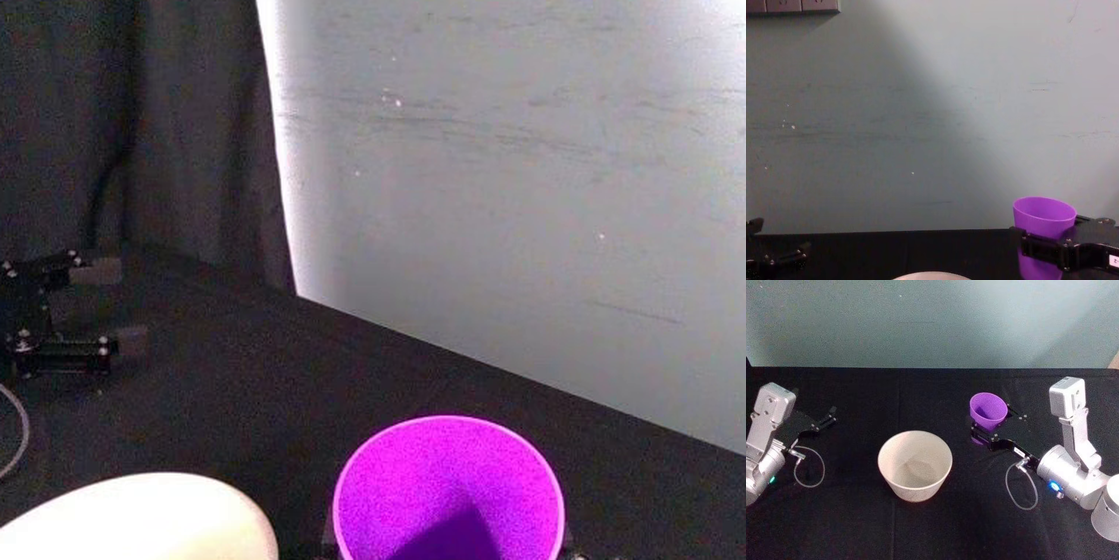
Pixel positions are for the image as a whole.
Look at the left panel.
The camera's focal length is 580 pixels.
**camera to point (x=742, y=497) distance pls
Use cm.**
about 35.2 centimeters

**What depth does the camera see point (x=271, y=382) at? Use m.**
about 0.506 meters

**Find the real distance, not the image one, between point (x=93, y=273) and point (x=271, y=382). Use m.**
about 0.167 meters

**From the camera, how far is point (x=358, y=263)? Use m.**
about 1.020 meters

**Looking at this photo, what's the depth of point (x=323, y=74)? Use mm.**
about 939 millimeters

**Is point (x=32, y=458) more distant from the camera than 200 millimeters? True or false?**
true

